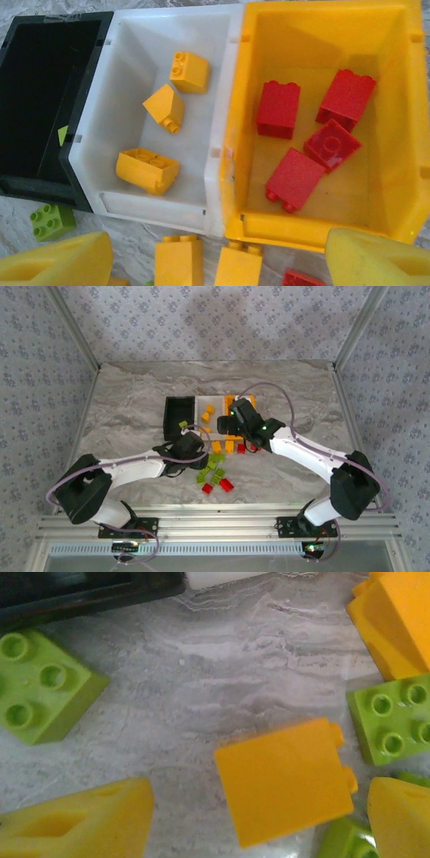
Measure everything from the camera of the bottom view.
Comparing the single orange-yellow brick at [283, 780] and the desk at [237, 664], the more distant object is the desk.
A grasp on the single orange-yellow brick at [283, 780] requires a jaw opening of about 39 mm.
